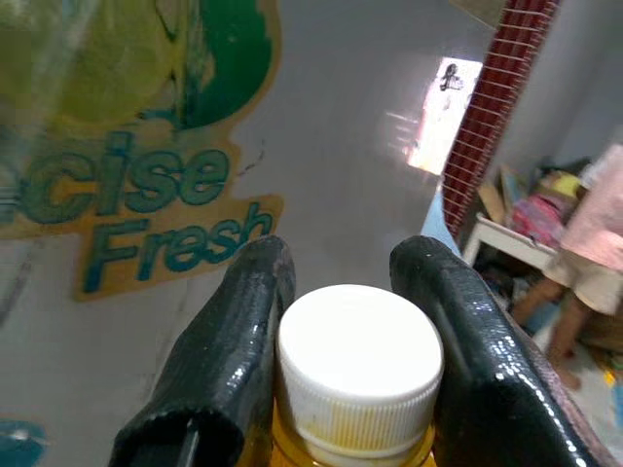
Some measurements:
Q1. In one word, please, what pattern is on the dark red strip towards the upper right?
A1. Grid

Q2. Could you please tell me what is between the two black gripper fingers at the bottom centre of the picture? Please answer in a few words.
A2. A bottle with a white cap

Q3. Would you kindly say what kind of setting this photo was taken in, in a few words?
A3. Indoors, in a cluttered room

Q4. Please report the distance between the lens and point 337,140. A rough figure will do.
A4. 10 inches.

